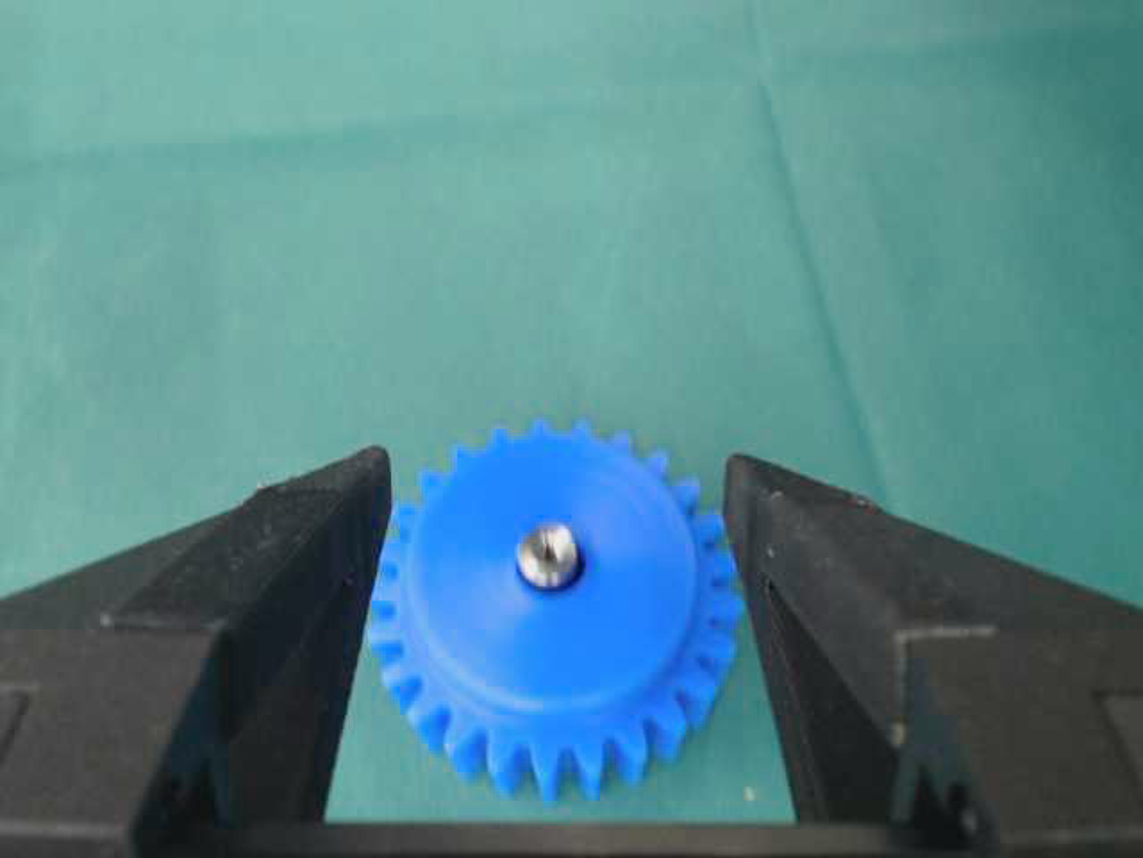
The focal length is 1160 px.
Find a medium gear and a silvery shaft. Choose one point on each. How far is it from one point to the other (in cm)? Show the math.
Medium gear: pixel (556, 610), depth ≈ 22.6 cm
Silvery shaft: pixel (549, 556), depth ≈ 22.8 cm
Gap in the image plane ≈ 1.0 cm
Depth gap = 22.8 - 22.6 = 0.2 cm
Total distance = sqrt(gap in the image plane^2 + depth gap^2) = sqrt(1.0^2 + 0.2^2) = 1.0 cm
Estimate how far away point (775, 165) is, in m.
0.328
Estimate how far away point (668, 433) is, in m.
0.292
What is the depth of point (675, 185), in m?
0.325
